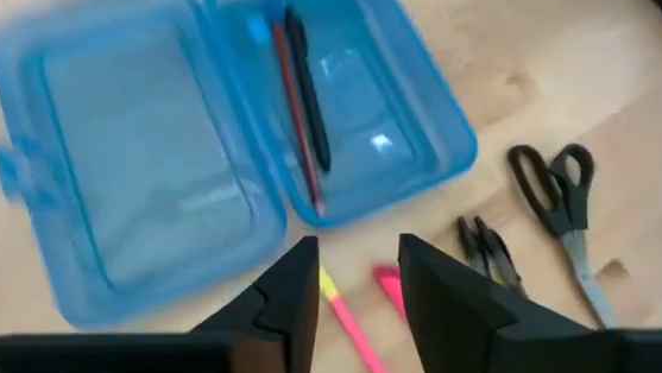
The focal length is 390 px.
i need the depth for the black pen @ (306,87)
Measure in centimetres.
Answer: 26.7
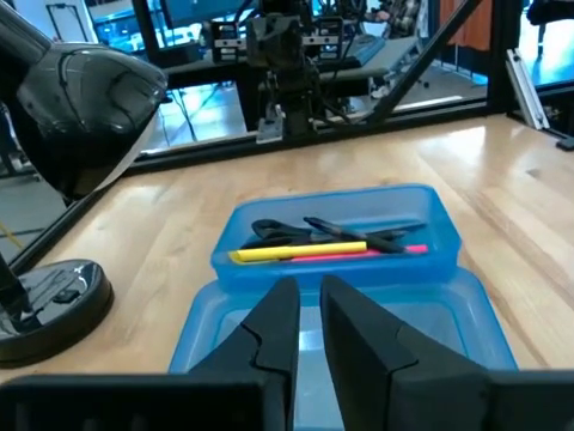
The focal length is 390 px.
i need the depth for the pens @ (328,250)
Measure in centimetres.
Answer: 35.5
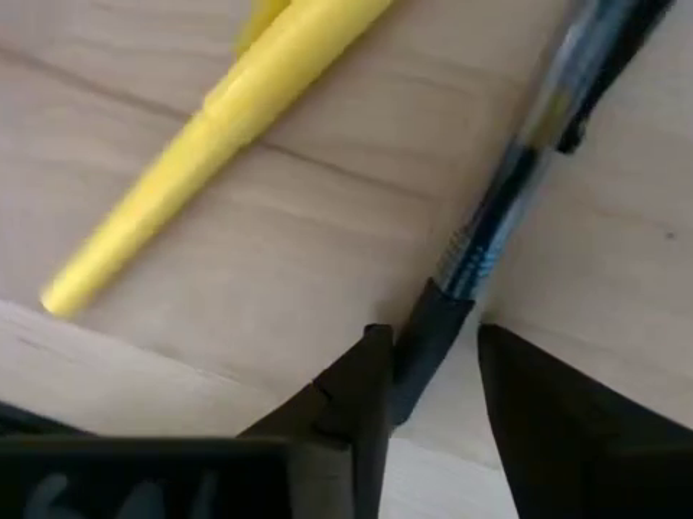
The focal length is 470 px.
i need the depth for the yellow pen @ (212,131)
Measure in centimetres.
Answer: 8.5
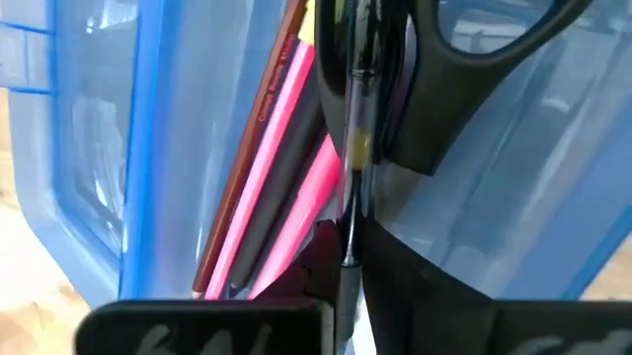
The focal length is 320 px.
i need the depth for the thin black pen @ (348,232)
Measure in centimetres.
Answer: 10.2
